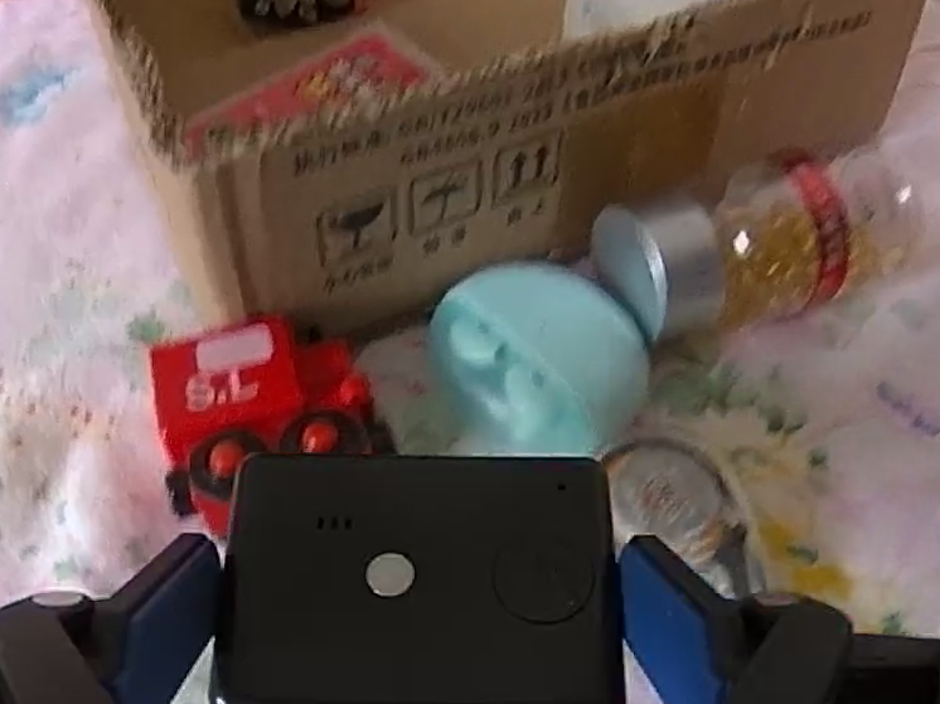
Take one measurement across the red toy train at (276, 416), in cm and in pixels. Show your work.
Physical span ≈ 4.9 cm
Edge pixels: (162, 447), (371, 392)
Apparent span = sqrt((371 - 162)^2 + (447 - 392)^2) = 216 px
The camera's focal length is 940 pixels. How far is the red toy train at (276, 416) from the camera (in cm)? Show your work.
Depth = focal length * physical span / apparent span = 940 * 4.9 / 216 = 21.3 cm
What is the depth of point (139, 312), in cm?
26.4
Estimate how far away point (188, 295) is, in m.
0.26
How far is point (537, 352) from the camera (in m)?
0.23
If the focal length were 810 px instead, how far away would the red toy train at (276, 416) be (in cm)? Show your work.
Depth = focal length * physical span / apparent span = 810 * 4.9 / 216 = 18.4 cm
